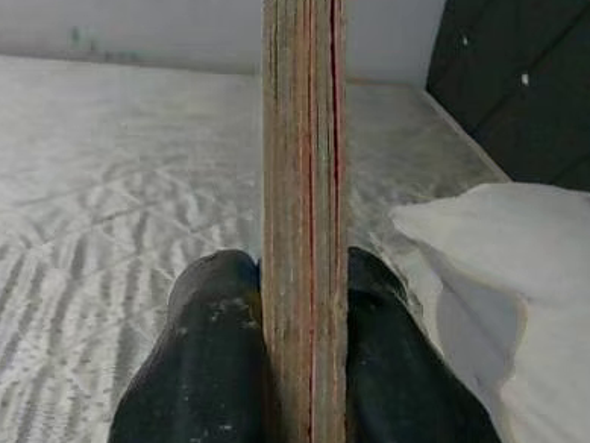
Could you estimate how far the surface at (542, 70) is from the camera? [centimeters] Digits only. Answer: 105.7
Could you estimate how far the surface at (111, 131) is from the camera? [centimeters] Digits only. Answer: 107.9
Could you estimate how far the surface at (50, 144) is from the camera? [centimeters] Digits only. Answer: 100.0
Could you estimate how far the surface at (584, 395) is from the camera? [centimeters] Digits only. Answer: 48.8
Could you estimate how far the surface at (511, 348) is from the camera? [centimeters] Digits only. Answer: 54.8
